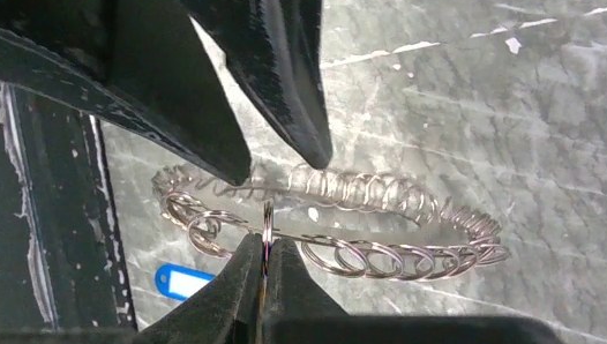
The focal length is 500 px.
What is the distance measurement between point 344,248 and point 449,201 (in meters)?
0.066

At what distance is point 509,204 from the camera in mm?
272

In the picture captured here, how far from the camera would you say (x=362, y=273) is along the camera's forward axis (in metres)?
0.294

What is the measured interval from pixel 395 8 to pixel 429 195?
0.344 feet

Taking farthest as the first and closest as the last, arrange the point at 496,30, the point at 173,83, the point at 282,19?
the point at 496,30 > the point at 173,83 > the point at 282,19

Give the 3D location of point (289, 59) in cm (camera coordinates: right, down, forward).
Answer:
(-0.3, -2.3, 10.3)

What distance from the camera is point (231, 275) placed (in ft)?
0.351

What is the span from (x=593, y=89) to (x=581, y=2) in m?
0.044

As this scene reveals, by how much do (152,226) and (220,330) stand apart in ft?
0.863

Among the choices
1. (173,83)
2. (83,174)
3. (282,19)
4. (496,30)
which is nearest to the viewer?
(282,19)

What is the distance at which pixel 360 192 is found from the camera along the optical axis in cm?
29.1

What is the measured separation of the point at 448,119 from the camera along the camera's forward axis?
0.276m

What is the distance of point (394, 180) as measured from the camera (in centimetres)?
28.6

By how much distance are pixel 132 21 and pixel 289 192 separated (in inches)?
7.56

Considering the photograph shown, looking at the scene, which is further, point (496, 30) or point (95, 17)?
point (496, 30)

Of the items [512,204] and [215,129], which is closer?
[215,129]

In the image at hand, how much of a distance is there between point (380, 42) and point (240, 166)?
0.161 meters

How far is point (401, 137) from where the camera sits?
283 millimetres

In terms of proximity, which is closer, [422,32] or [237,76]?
[237,76]

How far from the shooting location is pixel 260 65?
10.2 centimetres

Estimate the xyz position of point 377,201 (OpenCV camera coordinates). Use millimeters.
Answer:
(42, 17, 289)

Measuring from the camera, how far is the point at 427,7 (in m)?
0.274

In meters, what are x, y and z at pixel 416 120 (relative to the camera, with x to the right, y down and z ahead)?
(0.062, -0.028, 0.280)
